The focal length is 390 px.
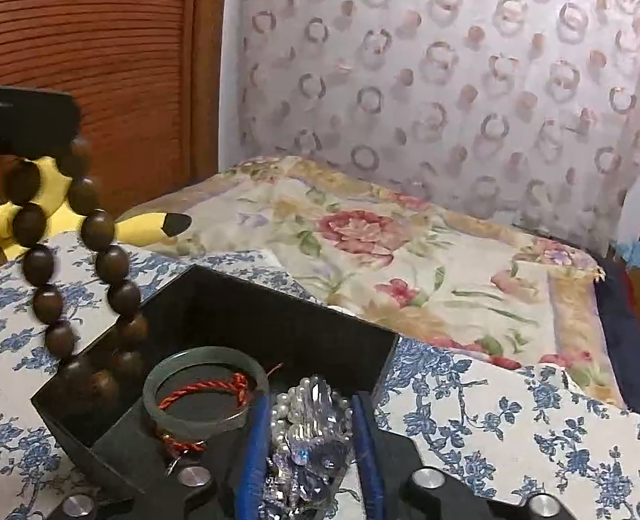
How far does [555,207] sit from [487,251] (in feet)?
3.32

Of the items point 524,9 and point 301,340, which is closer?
point 301,340

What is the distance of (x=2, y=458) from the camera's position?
0.469 feet

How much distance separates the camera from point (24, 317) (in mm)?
248

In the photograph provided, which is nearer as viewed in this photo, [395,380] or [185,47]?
[395,380]

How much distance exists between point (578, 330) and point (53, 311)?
0.98 meters

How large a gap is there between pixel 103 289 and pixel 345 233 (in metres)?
0.82

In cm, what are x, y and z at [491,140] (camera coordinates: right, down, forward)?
(85.8, -62.0, 175.1)

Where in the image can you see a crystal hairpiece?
(307, 444)

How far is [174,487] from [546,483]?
205 mm

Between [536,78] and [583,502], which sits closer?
[583,502]

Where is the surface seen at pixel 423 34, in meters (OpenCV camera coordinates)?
(0.512, -1.140, 1.645)

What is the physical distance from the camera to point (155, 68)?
39.54 inches

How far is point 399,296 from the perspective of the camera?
0.81 m

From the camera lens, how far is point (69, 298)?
0.908 feet

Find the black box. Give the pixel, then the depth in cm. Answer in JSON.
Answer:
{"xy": [251, 318], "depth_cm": 21.8}

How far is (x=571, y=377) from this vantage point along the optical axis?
2.014 ft

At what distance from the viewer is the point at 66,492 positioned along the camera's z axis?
0.14 metres

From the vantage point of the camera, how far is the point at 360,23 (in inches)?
67.96
